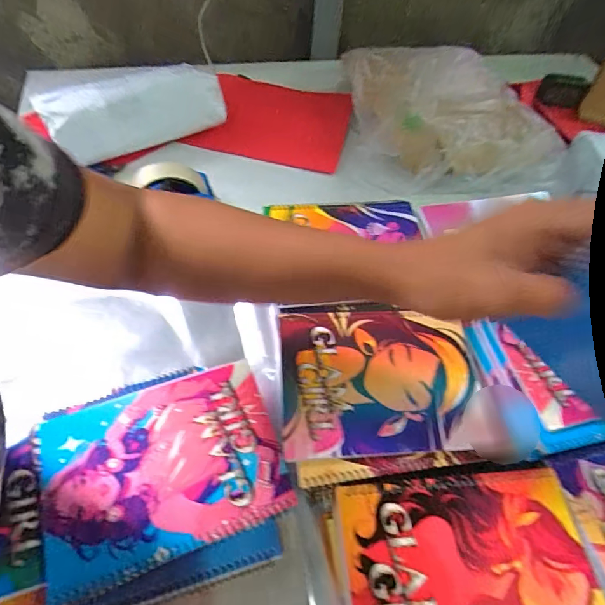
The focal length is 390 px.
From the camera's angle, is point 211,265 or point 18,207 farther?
point 211,265

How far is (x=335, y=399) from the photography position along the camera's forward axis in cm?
37.2

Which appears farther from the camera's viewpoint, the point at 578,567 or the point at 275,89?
the point at 275,89

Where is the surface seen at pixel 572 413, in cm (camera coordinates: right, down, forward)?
(26.4, 10.9, 38.3)

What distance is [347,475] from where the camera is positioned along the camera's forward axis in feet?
1.112

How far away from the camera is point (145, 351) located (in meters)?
0.444

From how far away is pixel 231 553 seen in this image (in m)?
0.344

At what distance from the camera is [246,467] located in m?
0.353

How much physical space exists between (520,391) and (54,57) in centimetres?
100.5

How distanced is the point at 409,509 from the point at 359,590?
0.070m

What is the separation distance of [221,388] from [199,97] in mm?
449

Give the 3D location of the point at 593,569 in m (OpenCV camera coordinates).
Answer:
(0.232, 0.212, 0.312)

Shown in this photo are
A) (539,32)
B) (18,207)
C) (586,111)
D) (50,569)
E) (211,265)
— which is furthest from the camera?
(539,32)

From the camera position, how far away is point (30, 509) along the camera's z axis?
32.6 cm

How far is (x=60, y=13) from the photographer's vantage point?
29.17 inches

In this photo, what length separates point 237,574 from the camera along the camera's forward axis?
0.338 m

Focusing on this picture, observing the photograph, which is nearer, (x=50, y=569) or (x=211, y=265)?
(x=211, y=265)

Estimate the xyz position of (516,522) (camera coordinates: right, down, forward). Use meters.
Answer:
(0.178, 0.183, 0.326)

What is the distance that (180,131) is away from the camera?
2.086ft

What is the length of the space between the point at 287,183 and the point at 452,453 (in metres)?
0.471

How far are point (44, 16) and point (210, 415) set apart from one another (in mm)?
839

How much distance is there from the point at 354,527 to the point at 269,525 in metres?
0.085

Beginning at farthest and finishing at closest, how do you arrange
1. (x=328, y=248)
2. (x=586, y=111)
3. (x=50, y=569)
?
(x=586, y=111), (x=50, y=569), (x=328, y=248)
